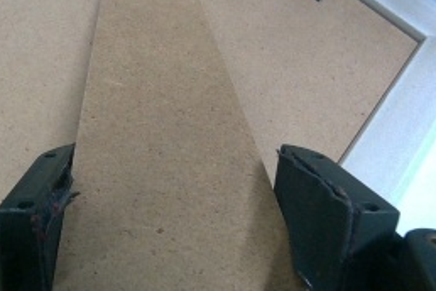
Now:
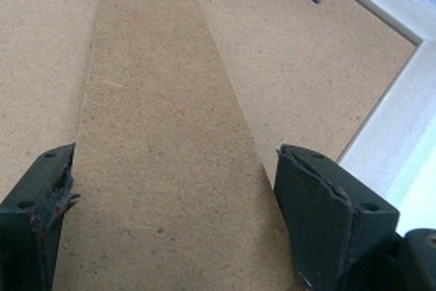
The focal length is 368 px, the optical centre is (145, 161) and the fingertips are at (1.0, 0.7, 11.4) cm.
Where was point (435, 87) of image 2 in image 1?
out of view
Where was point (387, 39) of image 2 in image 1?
[390, 36]
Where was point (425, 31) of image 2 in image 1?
[428, 28]
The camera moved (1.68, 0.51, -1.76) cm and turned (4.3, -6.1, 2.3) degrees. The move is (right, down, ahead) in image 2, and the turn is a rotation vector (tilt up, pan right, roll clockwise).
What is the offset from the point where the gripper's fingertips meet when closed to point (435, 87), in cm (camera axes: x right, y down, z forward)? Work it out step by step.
Same point in image 1: out of view, so can't triangulate
Depth by eye: about 18.6 cm
Right of the camera: about 14.8 cm
Down from the camera: about -3.8 cm
From the fingertips = (right, down, depth) - fingertips = (14.8, -3.8, 18.6) - (1.0, 0.7, 11.4) = (13.8, -4.5, 7.2) cm
Between the fingers? no
